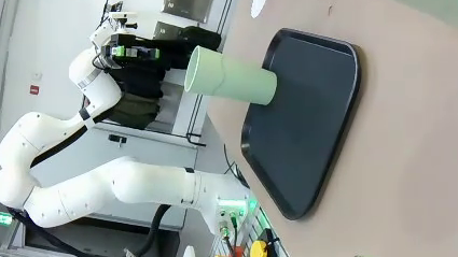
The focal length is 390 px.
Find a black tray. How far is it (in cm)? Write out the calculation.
Pixel: (293, 136)
Edge pixels: (273, 198), (324, 38)
Span in the image = √((324 − 273)² + (198 − 38)²) = 168 px
Actual span ≈ 26.4 cm
Distance from the camera = focal length × actual span / span in the image = 390 × 26.4 / 168 = 61.3 cm
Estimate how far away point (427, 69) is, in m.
0.363
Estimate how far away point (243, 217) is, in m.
1.078
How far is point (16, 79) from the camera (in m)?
3.849
